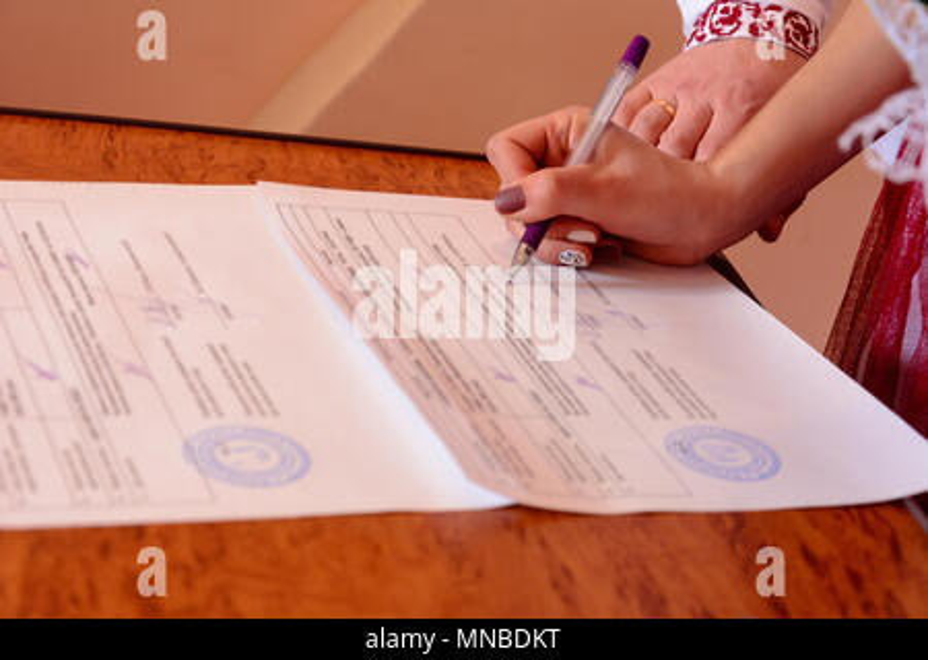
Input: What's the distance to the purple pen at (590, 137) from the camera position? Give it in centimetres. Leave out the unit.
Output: 87.0
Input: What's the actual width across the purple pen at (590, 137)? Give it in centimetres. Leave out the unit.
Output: 0.8
